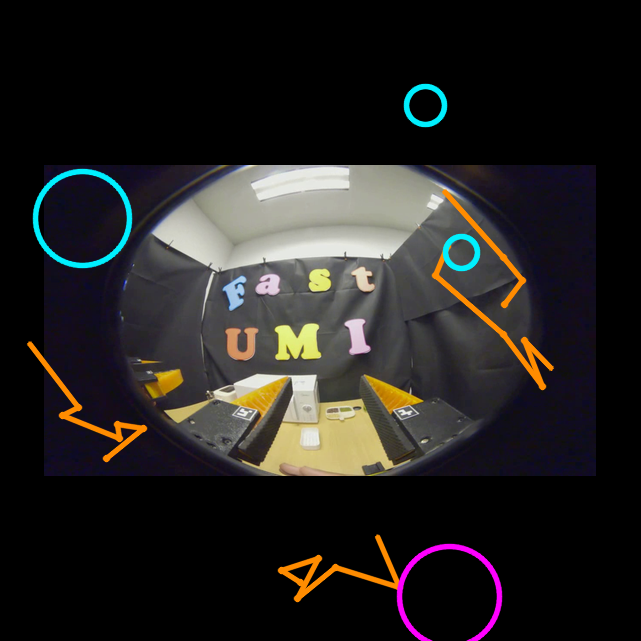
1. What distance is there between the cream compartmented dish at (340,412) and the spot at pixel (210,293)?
They're about 160.9 cm apart.
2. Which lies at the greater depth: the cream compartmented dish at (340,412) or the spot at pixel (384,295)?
I'd go with the spot at pixel (384,295).
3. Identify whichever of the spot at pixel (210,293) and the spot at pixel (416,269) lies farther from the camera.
The spot at pixel (210,293) is the more distant one.
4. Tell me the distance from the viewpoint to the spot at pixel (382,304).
Roughly 108.1 cm from the viewpoint.
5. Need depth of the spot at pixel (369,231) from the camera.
Estimated at 186.1 cm.
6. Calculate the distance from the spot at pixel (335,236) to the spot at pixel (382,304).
It's about 161.2 cm.
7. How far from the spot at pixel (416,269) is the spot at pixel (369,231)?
Straight line: 177.9 cm.
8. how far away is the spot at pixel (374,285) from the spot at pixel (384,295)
Somewhere around 14.0 cm.
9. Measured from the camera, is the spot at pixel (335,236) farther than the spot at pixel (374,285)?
Yep.
